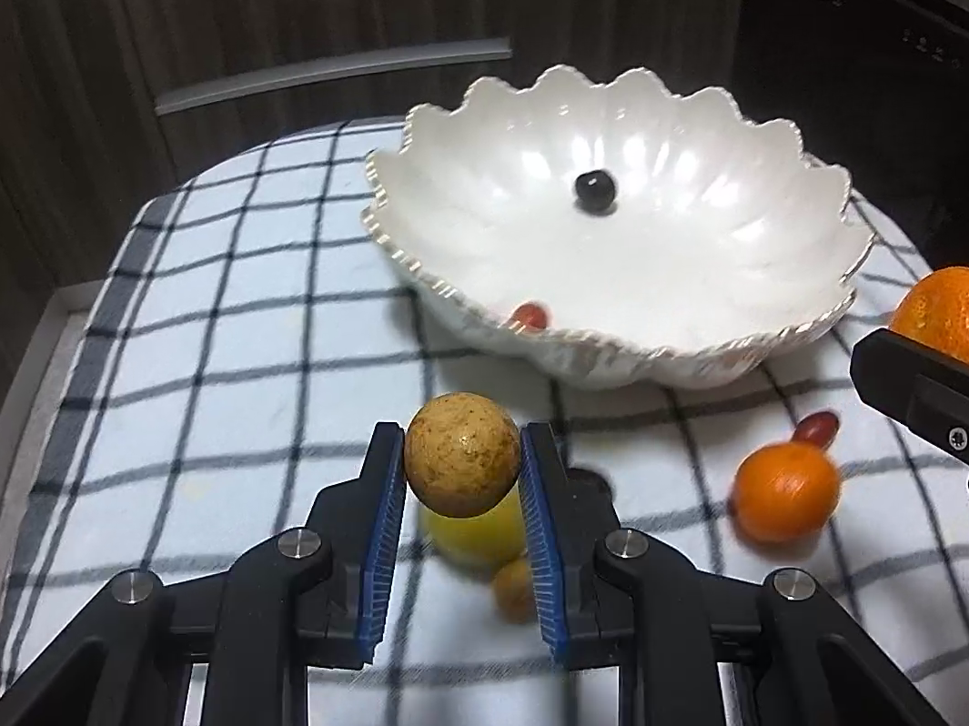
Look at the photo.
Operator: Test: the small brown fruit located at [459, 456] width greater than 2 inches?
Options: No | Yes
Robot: No
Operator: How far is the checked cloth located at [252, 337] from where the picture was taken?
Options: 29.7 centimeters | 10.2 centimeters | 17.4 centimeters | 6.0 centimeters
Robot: 29.7 centimeters
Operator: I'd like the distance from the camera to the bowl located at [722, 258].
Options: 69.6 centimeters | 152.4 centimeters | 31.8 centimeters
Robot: 31.8 centimeters
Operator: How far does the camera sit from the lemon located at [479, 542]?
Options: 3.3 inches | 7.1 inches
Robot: 7.1 inches
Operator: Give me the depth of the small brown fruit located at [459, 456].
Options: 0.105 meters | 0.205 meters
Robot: 0.105 meters
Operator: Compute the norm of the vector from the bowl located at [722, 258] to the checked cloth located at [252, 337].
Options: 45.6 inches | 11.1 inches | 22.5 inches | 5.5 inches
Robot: 11.1 inches
